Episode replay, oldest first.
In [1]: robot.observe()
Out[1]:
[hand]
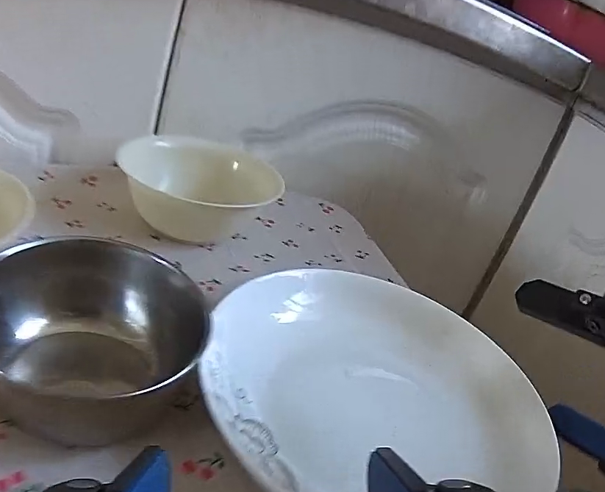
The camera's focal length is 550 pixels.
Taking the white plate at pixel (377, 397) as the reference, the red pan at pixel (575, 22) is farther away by 11.4 inches.
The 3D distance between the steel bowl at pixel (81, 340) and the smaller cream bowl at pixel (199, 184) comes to 7.3 inches.
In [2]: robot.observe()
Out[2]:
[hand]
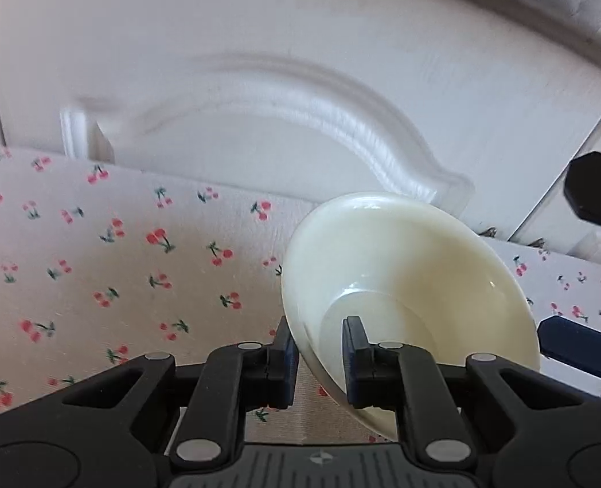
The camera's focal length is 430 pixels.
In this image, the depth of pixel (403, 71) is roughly 8.0 inches.
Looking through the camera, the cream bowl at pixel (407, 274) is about 7.0 inches away.
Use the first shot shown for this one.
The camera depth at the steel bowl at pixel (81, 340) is 8.4 inches.
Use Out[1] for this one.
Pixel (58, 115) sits 14.0 inches from the camera.
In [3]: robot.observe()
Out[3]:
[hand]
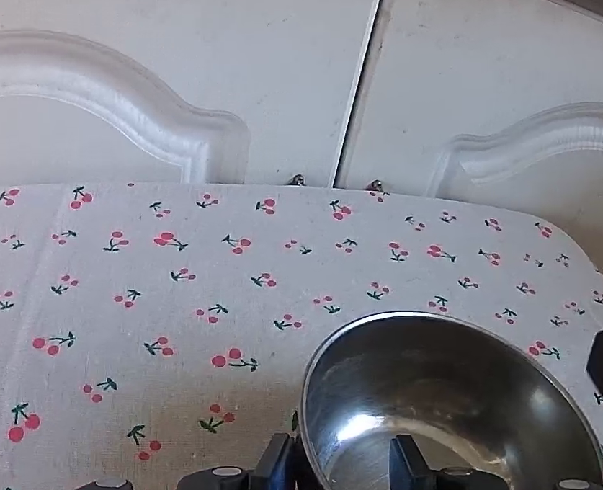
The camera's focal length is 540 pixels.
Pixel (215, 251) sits 10.2 inches from the camera.
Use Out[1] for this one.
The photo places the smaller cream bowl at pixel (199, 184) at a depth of 14.9 inches.
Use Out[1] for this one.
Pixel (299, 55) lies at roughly 15.5 inches from the camera.
